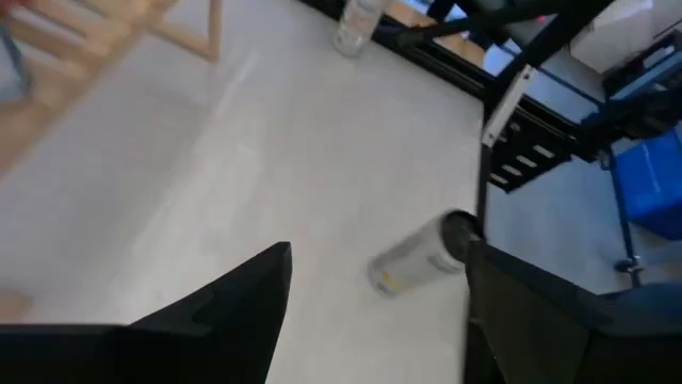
1. Could you check which is nearer to the camera, pixel (x=515, y=319) or pixel (x=52, y=143)?
pixel (x=515, y=319)
2. Estimate the distance from the camera to pixel (x=622, y=361). Use inches. Number only.
2.0
3. Give the depth of pixel (x=614, y=260) relative to the camera. Use inches. Number only.
77.3
4. depth from camera for pixel (x=139, y=230)
Use inches. Number only.
14.4
